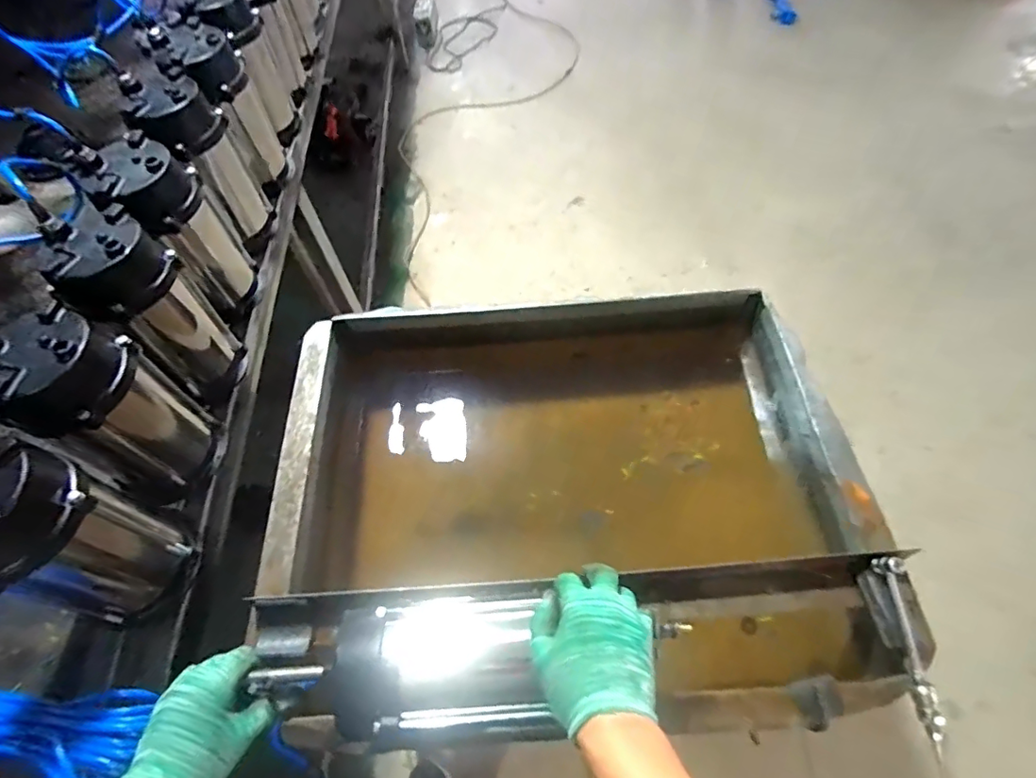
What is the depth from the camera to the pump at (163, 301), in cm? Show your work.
Edge pixels: (51, 222), (245, 364)
Real size across the view ≈ 31.9 cm
Size in pixels = √((245 - 51)² + (364 - 222)²) = 240 px
Focal length ≈ 530 px
Depth = focal length · real size / size in pixels = 530 · 31.9 / 240 = 70.4 cm
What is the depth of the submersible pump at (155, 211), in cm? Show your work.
Edge pixels: (33, 125), (251, 303)
Real size across the view ≈ 41.5 cm
Size in pixels = √((251 - 33)² + (303 - 125)²) = 281 px
Depth = focal length · real size / size in pixels = 530 · 41.5 / 281 = 78.3 cm
